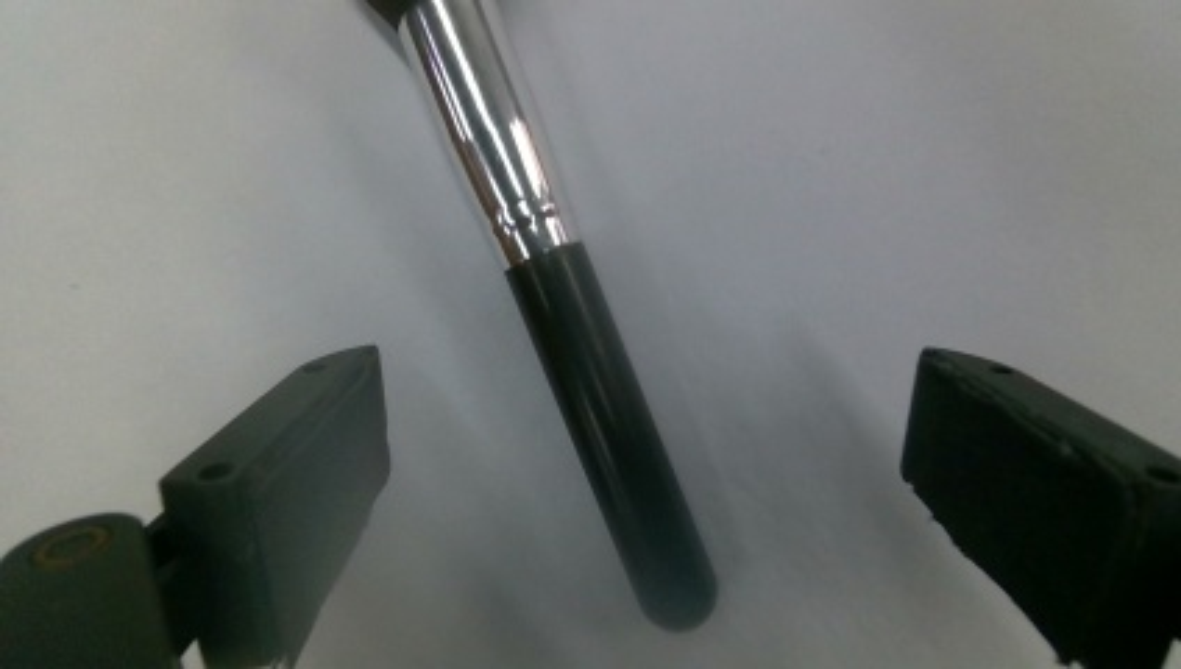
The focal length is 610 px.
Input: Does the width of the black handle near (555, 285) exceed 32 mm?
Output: No
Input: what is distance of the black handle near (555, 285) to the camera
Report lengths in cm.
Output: The depth is 11.4 cm.
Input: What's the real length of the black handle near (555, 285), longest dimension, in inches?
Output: 3.2 in.
